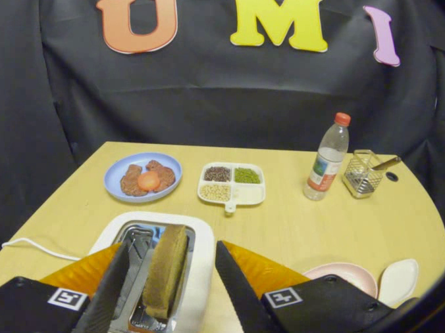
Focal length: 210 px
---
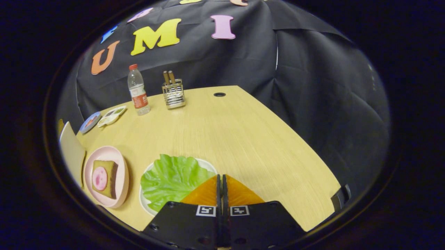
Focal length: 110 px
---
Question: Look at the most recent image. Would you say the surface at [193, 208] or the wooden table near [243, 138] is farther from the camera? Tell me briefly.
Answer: I think the wooden table near [243, 138].

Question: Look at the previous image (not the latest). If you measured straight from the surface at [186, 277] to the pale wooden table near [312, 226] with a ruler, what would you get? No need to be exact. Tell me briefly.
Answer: Somewhere around 352 millimeters.

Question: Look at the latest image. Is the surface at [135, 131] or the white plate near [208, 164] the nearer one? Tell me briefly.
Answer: The white plate near [208, 164] is closer.

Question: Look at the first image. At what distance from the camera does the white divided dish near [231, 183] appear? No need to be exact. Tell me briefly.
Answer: Around 522 millimeters.

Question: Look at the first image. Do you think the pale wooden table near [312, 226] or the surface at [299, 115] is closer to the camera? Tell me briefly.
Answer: That's the pale wooden table near [312, 226].

